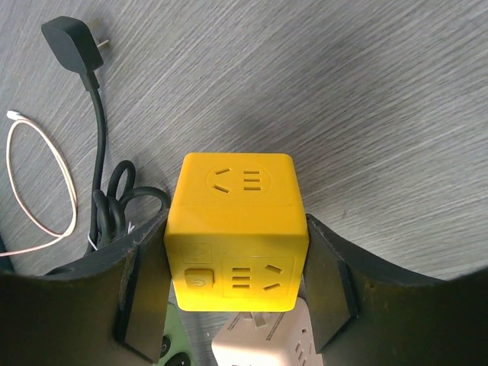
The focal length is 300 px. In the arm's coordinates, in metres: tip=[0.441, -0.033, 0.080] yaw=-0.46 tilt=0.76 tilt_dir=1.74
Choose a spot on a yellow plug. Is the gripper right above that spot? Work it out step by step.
Yellow plug: pixel (236, 235)
Spot straight below the gripper: (239, 218)
Gap right in the picture: about 0.016 m
Gap up in the picture: about 0.008 m, after correcting for the viewing angle (in raw pixels, the point is below the landing spot)
Picture right, in the arm's axes = (cos(yaw), sin(yaw)) = (cos(-0.46), sin(-0.46)) = (0.896, -0.444)
Picture up, in the arm's axes = (-sin(yaw), cos(yaw)) = (0.444, 0.896)
Move = gap right * picture right + gap up * picture up = 0.016 * (0.896, -0.444) + 0.008 * (0.444, 0.896) = (0.018, 0.000) m
Target = tip + move = (0.441, -0.033) + (0.018, 0.000) = (0.459, -0.033) m
Length of the move = sqrt(0.018^2 + 0.000^2) = 0.018 m
Lined up (within 0.02 m)? 0.018 < 0.02, so yes
